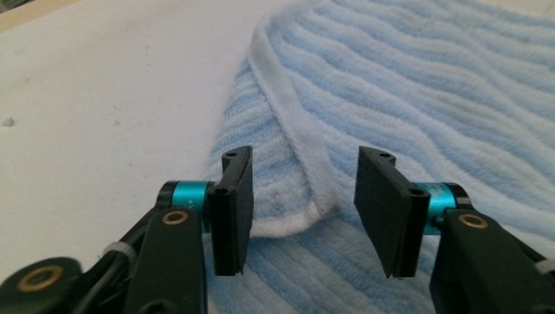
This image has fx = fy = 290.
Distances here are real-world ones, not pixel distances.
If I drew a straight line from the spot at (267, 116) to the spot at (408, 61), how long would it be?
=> 9.9 cm.
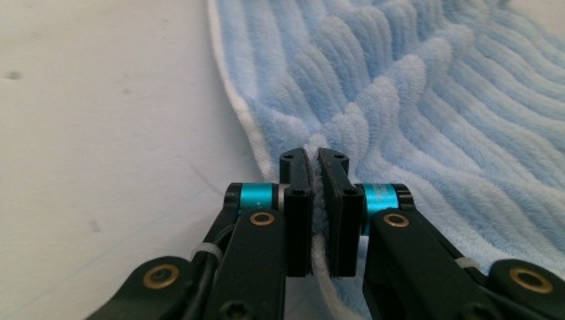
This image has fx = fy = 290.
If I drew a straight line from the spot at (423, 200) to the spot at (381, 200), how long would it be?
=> 3.3 cm.
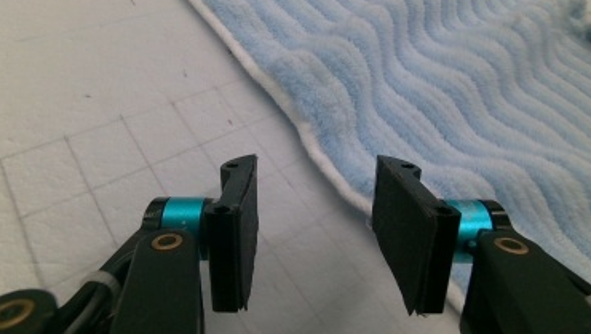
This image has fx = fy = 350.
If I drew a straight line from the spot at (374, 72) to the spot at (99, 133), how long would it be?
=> 12.7 cm.
